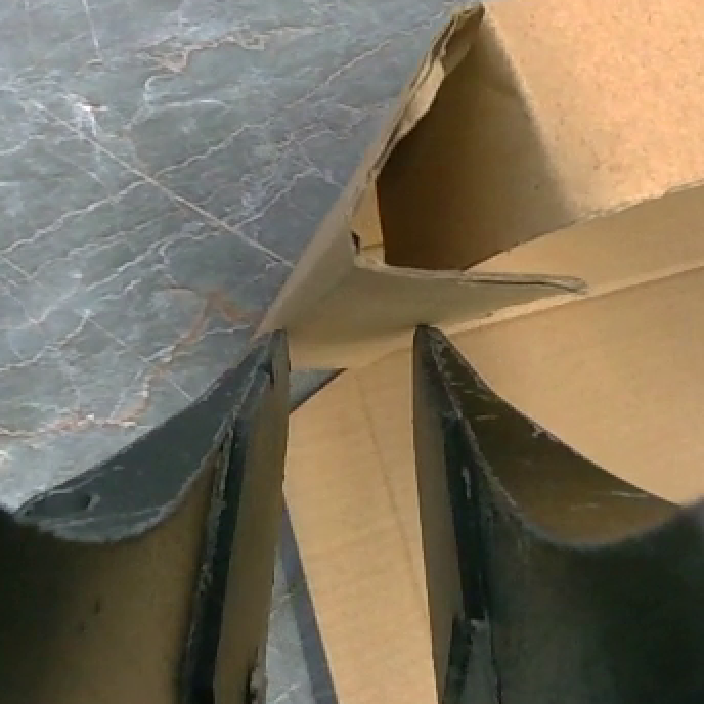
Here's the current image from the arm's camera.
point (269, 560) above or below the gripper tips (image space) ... below
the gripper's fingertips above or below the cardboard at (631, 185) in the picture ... below
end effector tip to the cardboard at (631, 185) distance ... 0.074 meters
